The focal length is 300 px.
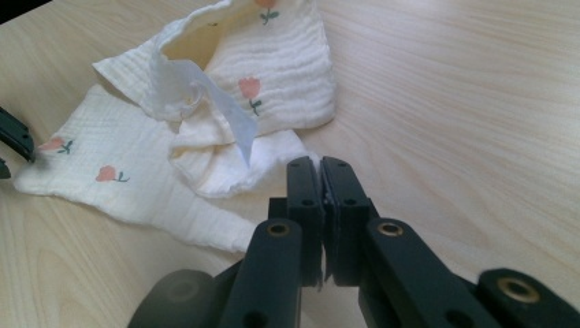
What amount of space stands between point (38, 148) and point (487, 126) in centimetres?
33.6

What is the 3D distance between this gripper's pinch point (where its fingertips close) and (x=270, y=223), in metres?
0.042

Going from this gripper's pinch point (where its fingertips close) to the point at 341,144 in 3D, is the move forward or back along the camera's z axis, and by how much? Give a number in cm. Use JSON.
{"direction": "forward", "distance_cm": 8.1}

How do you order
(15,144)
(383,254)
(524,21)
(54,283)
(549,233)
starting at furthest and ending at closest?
(524,21)
(15,144)
(54,283)
(549,233)
(383,254)

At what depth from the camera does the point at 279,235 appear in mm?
68

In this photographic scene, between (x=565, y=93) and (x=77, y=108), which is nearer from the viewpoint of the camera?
(x=565, y=93)

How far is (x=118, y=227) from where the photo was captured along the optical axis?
18.3cm

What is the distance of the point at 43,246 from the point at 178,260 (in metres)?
0.095

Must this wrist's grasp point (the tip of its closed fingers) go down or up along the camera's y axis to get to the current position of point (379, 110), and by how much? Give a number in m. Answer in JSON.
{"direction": "up", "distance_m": 0.044}

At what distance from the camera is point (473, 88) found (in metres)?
0.204

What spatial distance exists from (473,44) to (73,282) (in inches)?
12.49

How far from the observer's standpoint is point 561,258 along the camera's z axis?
0.438 ft

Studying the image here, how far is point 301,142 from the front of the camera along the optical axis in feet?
0.633

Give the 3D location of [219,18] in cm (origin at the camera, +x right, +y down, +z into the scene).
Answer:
(-5.6, -11.7, 23.7)

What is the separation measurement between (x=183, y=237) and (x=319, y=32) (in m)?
0.185

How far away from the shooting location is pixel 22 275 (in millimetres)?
174

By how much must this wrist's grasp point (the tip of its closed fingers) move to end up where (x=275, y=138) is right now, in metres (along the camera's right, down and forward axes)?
(-0.018, -0.023, 0.085)

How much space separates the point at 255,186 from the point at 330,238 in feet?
0.315

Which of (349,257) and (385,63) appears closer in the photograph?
(349,257)

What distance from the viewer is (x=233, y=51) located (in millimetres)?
228

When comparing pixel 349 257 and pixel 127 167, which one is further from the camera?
pixel 127 167

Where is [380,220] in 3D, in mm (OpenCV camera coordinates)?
(23, 14, 73)

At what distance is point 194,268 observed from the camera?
0.521ft

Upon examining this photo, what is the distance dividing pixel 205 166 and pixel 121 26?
0.914 ft

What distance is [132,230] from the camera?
18.0 cm

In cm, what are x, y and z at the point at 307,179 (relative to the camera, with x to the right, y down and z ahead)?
(0.5, 0.5, 9.2)

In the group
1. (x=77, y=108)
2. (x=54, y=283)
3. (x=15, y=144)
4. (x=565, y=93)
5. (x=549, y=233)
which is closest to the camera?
(x=549, y=233)
